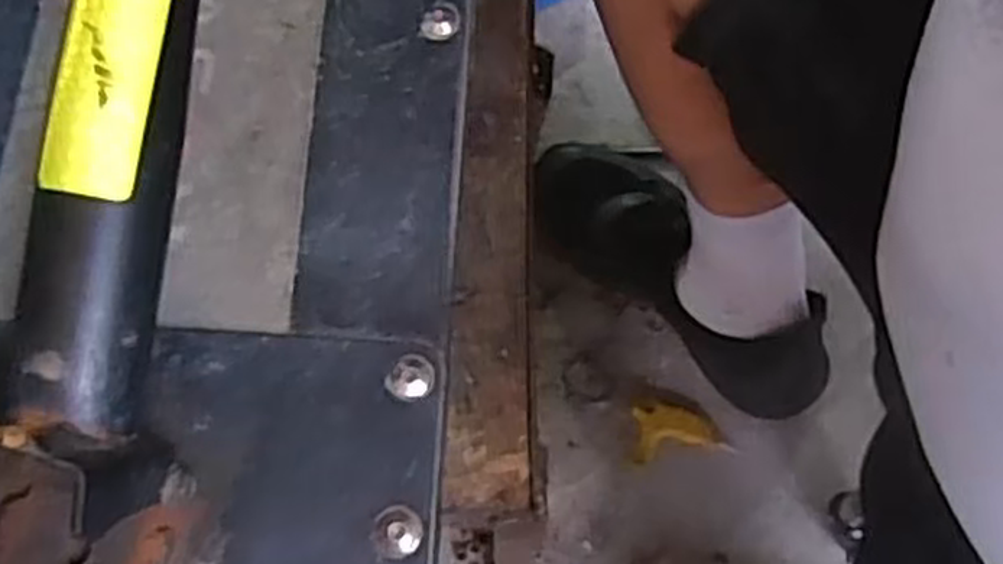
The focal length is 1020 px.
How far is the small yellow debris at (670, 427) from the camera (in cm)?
80.6
